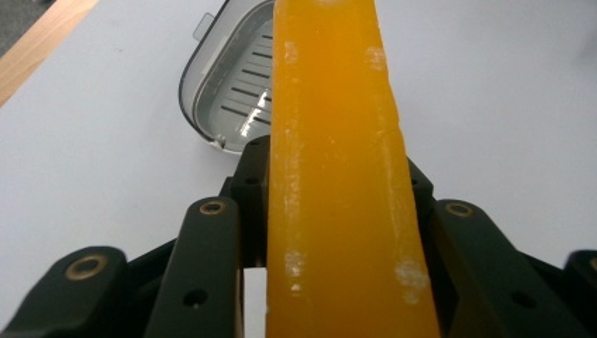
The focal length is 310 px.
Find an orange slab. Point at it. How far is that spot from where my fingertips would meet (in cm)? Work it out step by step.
Where the fingertips would meet: at (312, 155), depth ≈ 10.8 cm
Orange slab: at (338, 175), depth ≈ 7.5 cm
Ahead = object depth - fingertip depth = 7.5 - 10.8 = -3.3 cm
Right of the fingertips ≈ 0.5 cm
Down from the fingertips ≈ 0.6 cm
Total distance = √(ahead² + right² + down²) = √((-3.3)² + 0.5² + 0.6²) = 3.4 cm
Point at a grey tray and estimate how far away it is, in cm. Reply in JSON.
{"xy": [230, 90], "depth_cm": 22.4}
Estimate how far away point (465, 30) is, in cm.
25.7
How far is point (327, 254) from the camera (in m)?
0.07
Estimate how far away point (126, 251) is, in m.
0.23
